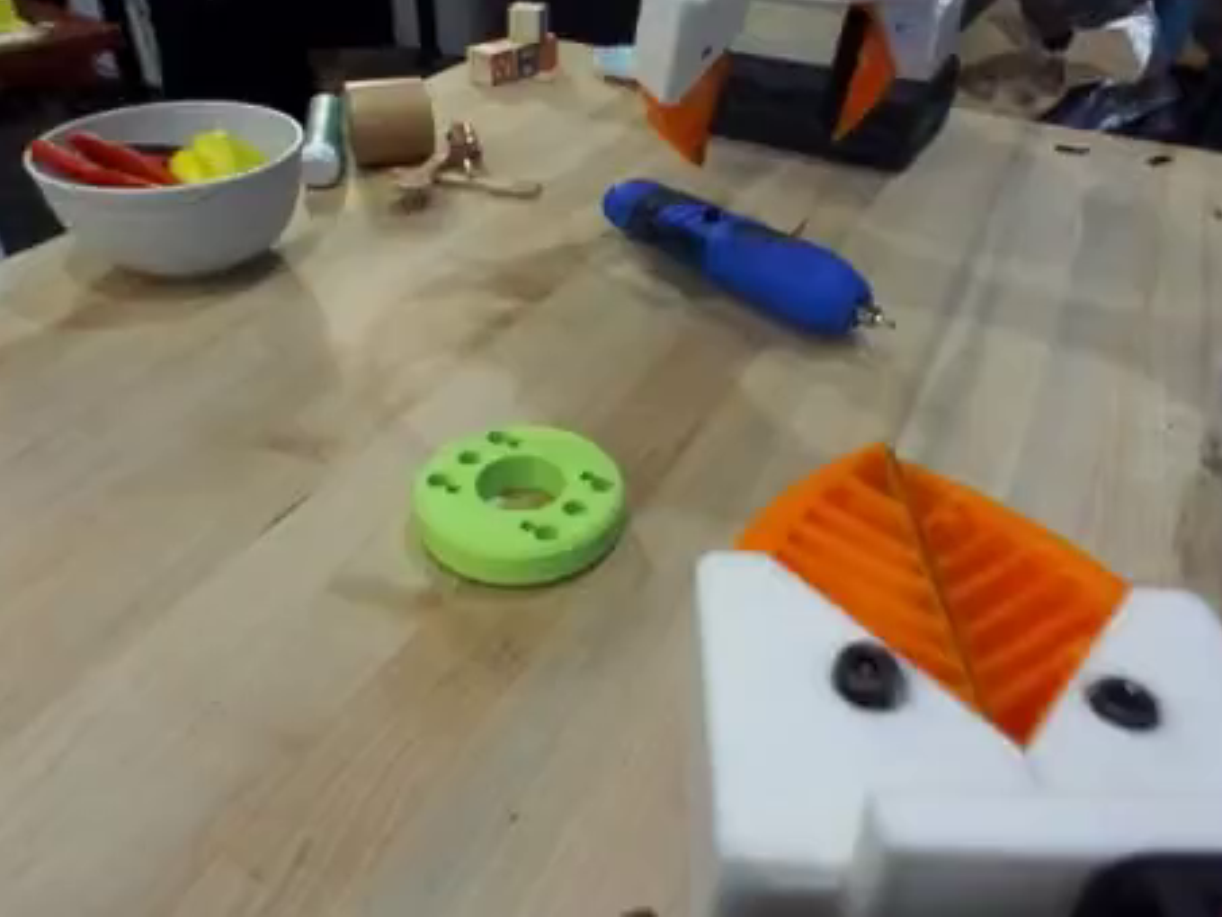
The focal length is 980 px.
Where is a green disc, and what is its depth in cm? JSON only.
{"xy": [516, 489], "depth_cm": 43.6}
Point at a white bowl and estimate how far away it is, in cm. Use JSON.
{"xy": [187, 230], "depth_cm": 54.8}
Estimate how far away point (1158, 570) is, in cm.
41.8
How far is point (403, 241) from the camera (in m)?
0.648
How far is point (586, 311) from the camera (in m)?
0.579
